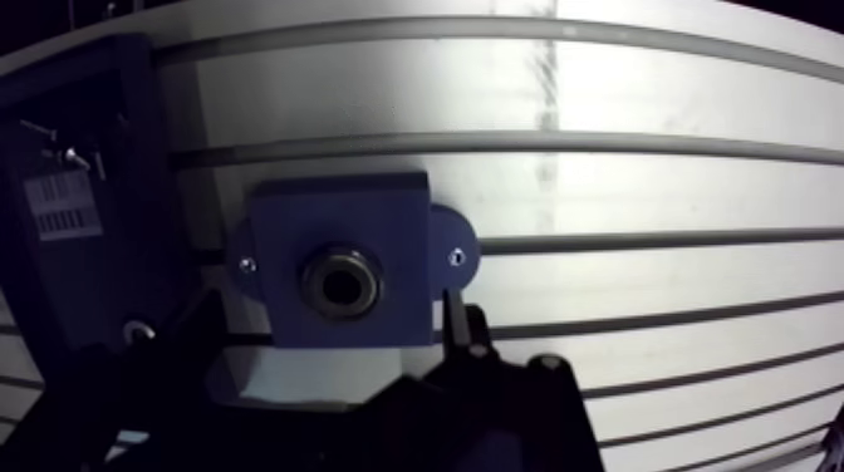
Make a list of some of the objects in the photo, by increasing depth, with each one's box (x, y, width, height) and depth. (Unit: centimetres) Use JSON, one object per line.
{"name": "blue square block", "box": [250, 173, 183, 175], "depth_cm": 19.1}
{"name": "dark blue box", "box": [0, 35, 201, 350], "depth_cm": 21.1}

